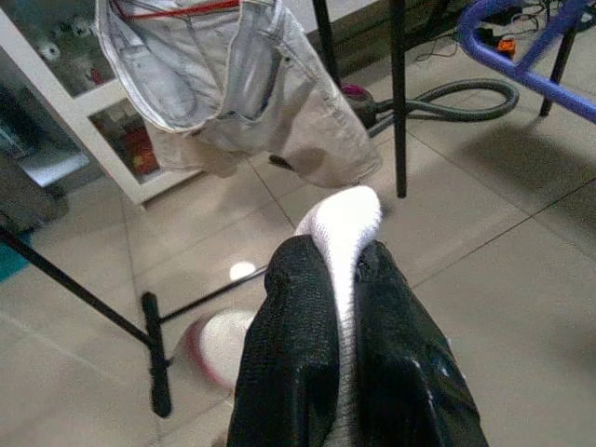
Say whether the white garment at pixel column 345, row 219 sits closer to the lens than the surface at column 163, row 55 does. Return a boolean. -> True
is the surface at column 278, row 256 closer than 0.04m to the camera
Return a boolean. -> False
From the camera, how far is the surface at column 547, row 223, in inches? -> 35.5in.
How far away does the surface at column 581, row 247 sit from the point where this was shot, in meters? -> 0.853m.
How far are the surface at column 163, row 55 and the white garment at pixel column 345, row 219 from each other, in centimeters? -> 64.1cm.
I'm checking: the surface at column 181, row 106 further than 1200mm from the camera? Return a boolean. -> False
